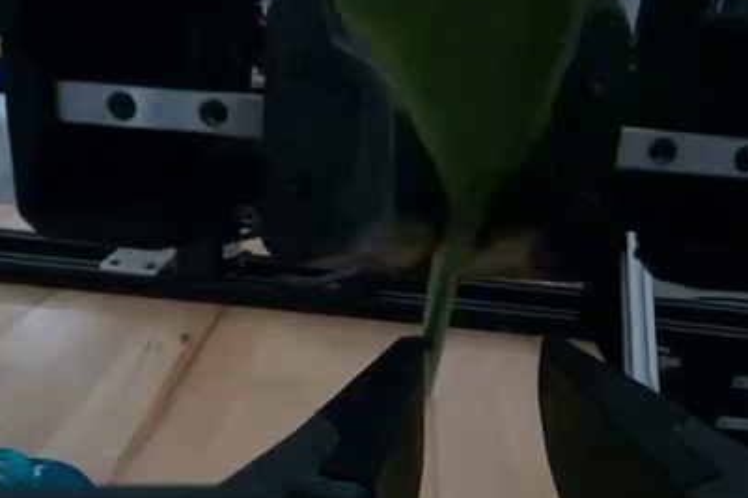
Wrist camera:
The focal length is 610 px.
**Quick check: fingertips to the blue vase @ (6, 467), along the approach axis, how far?**
8 cm

**Say whether the arm needs to shift left or right to align with the blue vase @ (6, 467).**
left

**What's the image-vertical offset of the blue vase @ (6, 467) from the gripper's line in the wrist camera?**
down 8 cm

